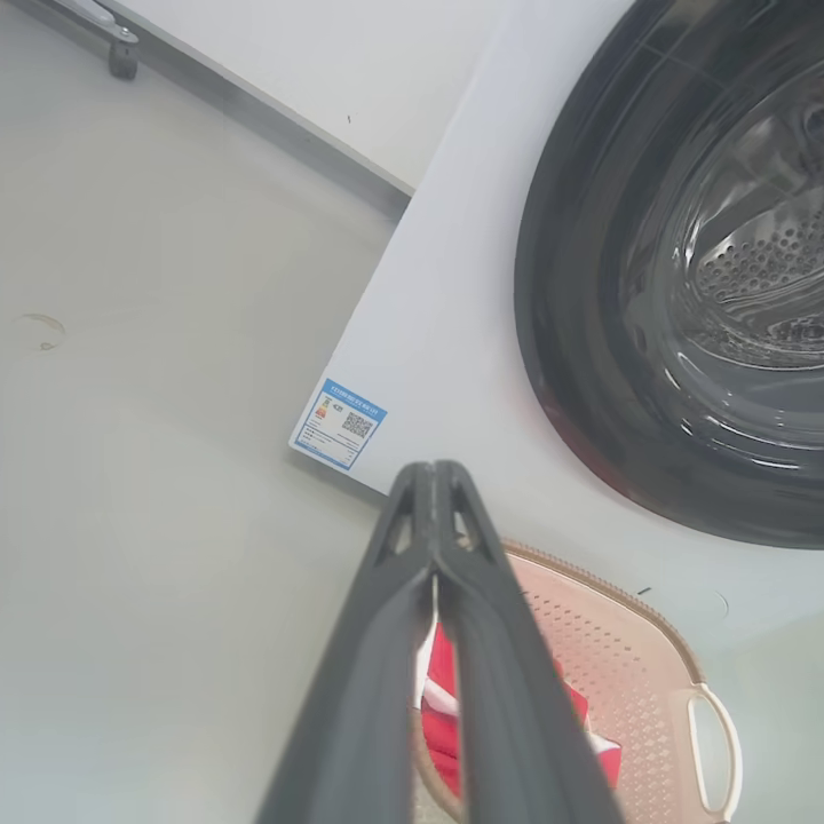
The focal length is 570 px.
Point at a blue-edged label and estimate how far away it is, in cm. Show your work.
Location: (343, 419)
Edges: (309, 410), (366, 442)
Size in the image = √((366 − 309)² + (442 − 410)²) = 65 px
Actual size ≈ 6.9 cm
Distance = focal length × actual size ÷ size in the image = 570 × 6.9 ÷ 65 = 60.5 cm
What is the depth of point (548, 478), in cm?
58.3
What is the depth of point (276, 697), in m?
0.499
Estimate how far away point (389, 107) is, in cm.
103.9
